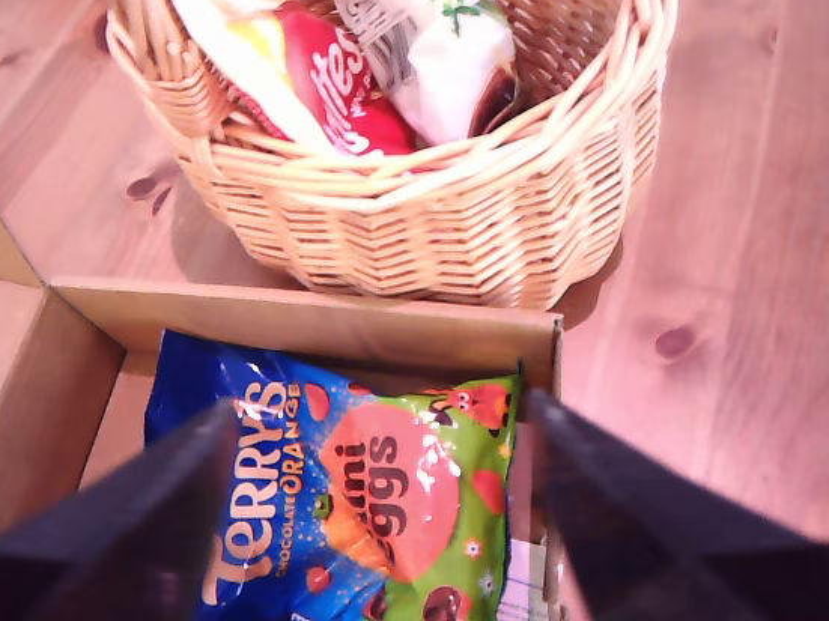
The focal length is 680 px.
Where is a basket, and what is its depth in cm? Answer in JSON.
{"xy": [425, 206], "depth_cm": 20.3}
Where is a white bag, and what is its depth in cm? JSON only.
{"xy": [431, 18], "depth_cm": 22.2}
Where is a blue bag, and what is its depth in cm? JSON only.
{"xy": [348, 495], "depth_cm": 24.5}
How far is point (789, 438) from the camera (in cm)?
25.3
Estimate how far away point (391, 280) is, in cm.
23.5
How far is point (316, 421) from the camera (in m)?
0.261
